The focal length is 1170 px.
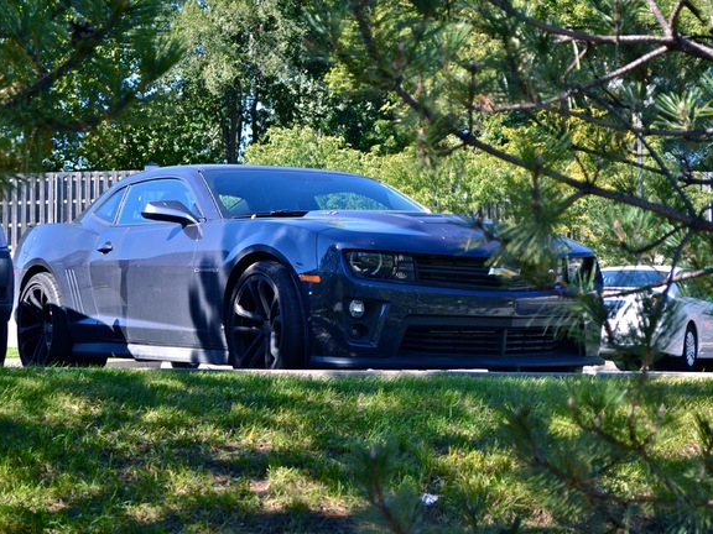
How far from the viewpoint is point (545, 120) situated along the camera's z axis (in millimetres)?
3401

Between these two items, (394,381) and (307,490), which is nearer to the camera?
(307,490)

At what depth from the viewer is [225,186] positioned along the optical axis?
8.24 meters

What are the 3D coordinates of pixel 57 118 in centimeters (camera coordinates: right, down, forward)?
(-81, -40, 315)

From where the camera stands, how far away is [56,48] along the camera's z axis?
10.4ft

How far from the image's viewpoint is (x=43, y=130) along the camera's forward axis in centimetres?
312

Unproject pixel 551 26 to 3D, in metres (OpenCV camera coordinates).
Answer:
(0.54, -0.67, 3.27)

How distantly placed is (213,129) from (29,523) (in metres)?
41.9

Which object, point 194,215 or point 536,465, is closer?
point 536,465

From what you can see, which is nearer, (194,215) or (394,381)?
(394,381)

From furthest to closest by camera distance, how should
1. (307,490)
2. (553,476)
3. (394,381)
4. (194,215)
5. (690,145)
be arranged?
(194,215) → (394,381) → (307,490) → (690,145) → (553,476)

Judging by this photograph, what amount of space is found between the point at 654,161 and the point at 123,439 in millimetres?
2846

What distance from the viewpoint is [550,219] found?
2.84 metres

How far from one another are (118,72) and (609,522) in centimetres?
184

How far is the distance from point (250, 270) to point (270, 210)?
798 mm

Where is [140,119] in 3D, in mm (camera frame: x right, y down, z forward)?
(-589, -403, 3183)

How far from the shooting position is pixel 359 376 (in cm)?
659

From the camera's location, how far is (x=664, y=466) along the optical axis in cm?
411

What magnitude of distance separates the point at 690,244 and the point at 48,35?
1893 millimetres

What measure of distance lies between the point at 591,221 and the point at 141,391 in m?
3.14

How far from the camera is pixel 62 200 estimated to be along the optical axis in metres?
20.2

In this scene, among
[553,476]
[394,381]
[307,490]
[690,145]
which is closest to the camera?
[553,476]

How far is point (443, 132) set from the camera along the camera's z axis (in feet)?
10.0
